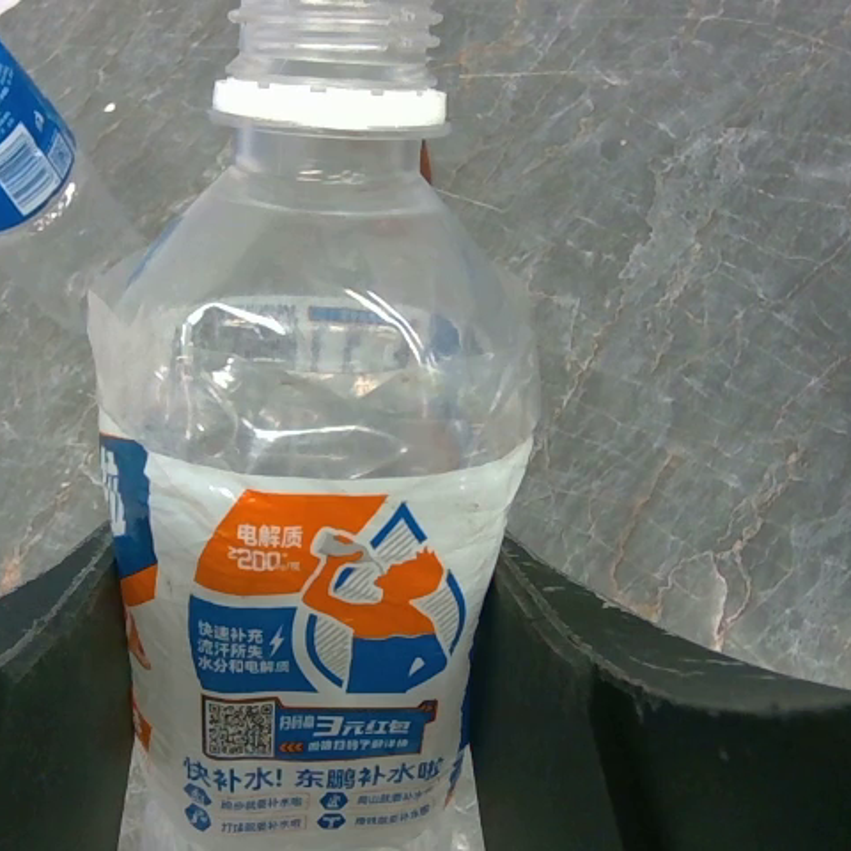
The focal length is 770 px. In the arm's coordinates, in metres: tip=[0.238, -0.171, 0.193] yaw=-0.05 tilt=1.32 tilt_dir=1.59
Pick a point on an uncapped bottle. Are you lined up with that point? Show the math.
Uncapped bottle: at (314, 445)
Spot straight below the gripper: (305, 523)
Gap right in the image ~ 0.017 m
Gap up in the image ~ -0.009 m (measured in the arm's xy plane; from this camera angle, the point appears above the landing spot)
Image right, in the arm's axes = (cos(yaw), sin(yaw)) = (cos(-0.05), sin(-0.05)) = (0.999, -0.050)
Image up, in the arm's axes = (-sin(yaw), cos(yaw)) = (0.050, 0.999)
Move = gap right * image right + gap up * image up = 0.017 * (0.999, -0.050) + (-0.009) * (0.050, 0.999) = (0.017, -0.010) m
New position = tip + move = (0.238, -0.171) + (0.017, -0.010) = (0.255, -0.181) m
Distance to move = sqrt(0.017**2 + (-0.010)**2) = 0.01972 m
Lined up (within 0.02 m)? 0.01972 < 0.02, so yes
